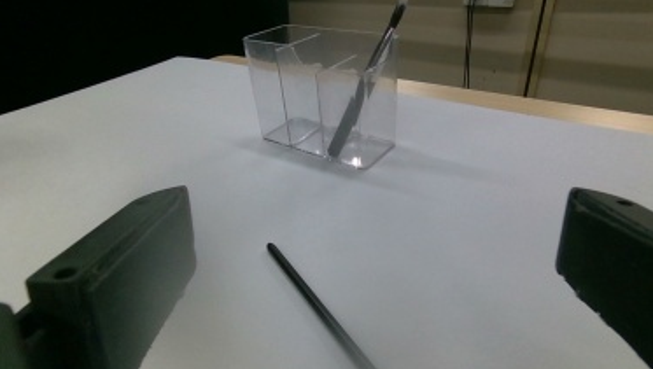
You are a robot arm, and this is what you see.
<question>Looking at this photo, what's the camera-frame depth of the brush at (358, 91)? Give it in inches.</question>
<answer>It's roughly 11.2 inches from the lens.</answer>
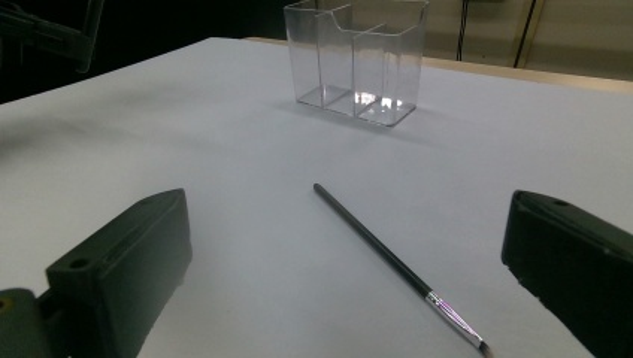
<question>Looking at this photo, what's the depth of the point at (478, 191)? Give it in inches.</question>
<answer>It's roughly 9.0 inches from the lens.</answer>
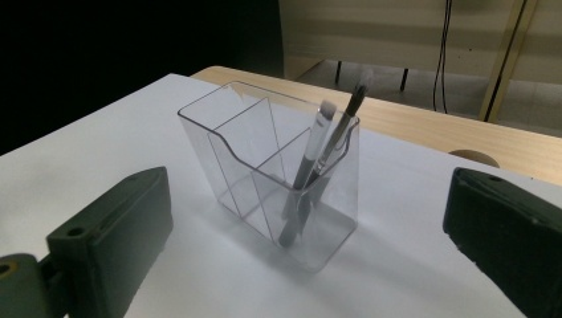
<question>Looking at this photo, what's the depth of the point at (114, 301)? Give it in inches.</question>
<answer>It's roughly 2.5 inches from the lens.</answer>
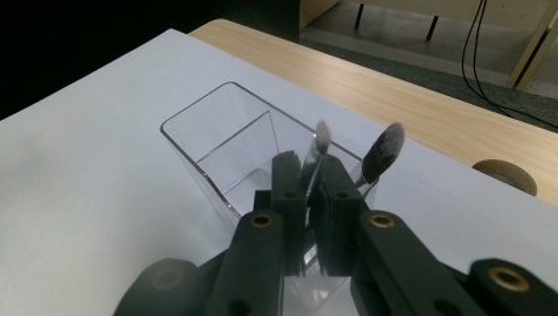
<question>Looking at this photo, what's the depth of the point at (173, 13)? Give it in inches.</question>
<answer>It's roughly 32.7 inches from the lens.</answer>
